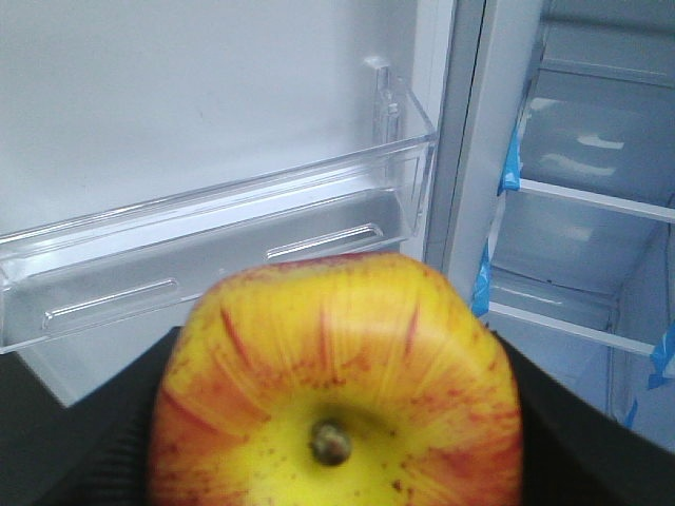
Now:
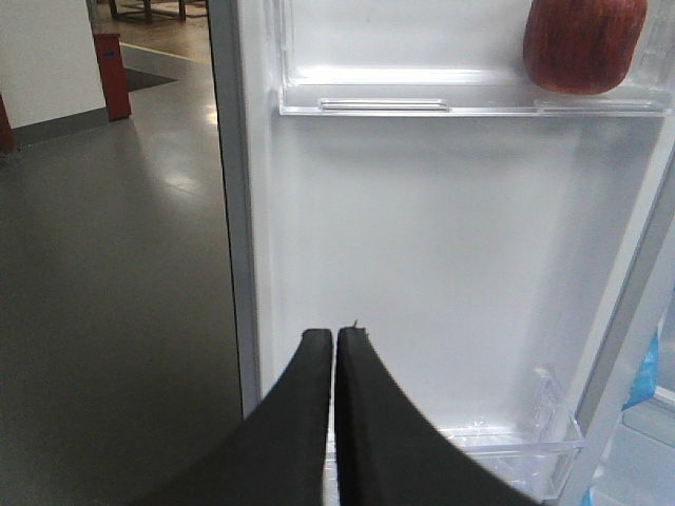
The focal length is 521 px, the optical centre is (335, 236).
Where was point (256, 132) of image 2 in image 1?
out of view
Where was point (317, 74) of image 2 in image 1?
[41, 259]
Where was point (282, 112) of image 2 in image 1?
out of view
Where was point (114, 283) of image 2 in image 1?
out of view
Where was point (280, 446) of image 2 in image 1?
on the gripper
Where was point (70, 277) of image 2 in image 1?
out of view
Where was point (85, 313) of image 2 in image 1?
out of view
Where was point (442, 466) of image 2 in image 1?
on the gripper
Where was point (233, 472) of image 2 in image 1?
on the gripper
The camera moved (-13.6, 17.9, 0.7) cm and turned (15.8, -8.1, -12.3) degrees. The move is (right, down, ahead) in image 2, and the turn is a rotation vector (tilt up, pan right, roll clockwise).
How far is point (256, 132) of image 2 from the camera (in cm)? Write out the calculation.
Same point in image 1: out of view, so can't triangulate
Estimated depth ≈ 34.3 cm
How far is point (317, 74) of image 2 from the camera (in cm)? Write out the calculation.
Same point in image 1: (41, 259)
Lens distortion: small
Without the rotation = (41, 259) rotated by (-15.8, 8.1, 12.3) degrees = (110, 346)
Disparity in y = 346 − 74 = 272 px
Pixels from centre = 346 − 236 = 110 px
Depth = (focal length × move down − pixels from centre × move ahead) / disparity = (521 × 17.9 − 110 × 0.7) / 272 = (9325.9 − 77) / 272 = 9248.9 / 272 = 34.0 cm
